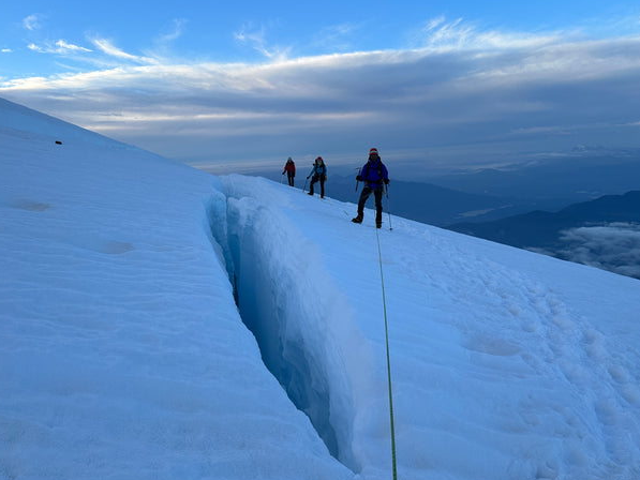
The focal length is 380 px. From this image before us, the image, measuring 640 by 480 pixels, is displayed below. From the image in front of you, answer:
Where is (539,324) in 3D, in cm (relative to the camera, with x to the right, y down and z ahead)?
(328, 125, 571)

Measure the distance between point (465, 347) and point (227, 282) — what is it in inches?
138

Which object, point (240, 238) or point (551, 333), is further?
point (240, 238)

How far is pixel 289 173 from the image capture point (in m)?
20.1

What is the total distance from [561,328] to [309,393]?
3.88m

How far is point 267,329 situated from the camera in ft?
27.2

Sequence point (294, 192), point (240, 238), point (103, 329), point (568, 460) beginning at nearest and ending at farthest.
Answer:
point (568, 460), point (103, 329), point (240, 238), point (294, 192)

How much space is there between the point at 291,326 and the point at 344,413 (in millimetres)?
2577

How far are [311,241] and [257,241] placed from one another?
2867 mm

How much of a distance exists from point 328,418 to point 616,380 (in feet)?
11.1

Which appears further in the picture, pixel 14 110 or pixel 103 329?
pixel 14 110

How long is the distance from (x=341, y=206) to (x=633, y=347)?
11872mm

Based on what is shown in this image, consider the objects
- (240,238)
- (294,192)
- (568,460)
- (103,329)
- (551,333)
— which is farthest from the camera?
(294,192)

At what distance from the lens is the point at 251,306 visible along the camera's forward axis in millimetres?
10014

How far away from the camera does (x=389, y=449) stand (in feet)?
9.55

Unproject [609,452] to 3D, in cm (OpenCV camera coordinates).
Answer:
(239, 176, 318)

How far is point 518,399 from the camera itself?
370cm

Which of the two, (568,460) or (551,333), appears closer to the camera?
(568,460)

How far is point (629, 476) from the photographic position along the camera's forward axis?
293 centimetres

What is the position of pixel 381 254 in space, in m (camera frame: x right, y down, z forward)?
(1.27, 0.30, 7.99)

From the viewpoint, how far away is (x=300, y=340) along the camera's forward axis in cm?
587

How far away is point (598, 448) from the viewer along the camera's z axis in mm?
3181

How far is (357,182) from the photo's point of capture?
10697mm
